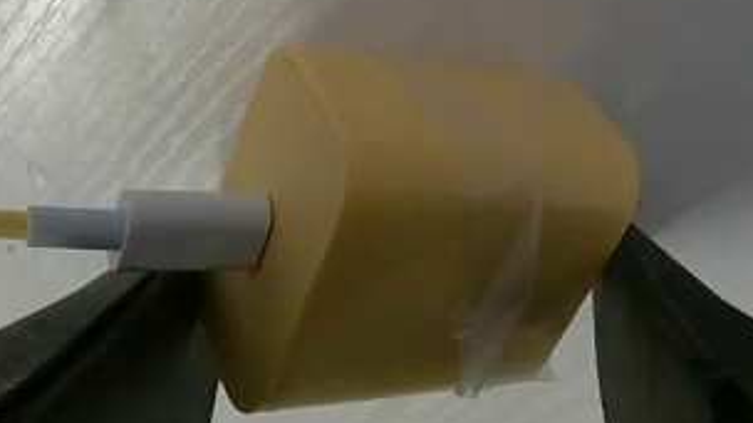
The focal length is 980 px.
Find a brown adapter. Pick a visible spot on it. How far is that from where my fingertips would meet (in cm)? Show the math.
Where the fingertips would meet: pixel (408, 237), depth ~ 14.9 cm
Brown adapter: pixel (454, 201), depth ~ 10.6 cm
Forward = object depth - fingertip depth = 10.6 - 14.9 = -4.3 cm
Right of the fingertips ~ 0.7 cm
Down from the fingertips ~ -0.9 cm
Distance = sqrt(forward**2 + right**2 + down**2) = sqrt((-4.3)**2 + 0.7**2 + (-0.9)**2) = 4.4 cm
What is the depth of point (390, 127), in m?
0.10
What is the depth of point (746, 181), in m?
0.15
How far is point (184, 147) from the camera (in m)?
0.15
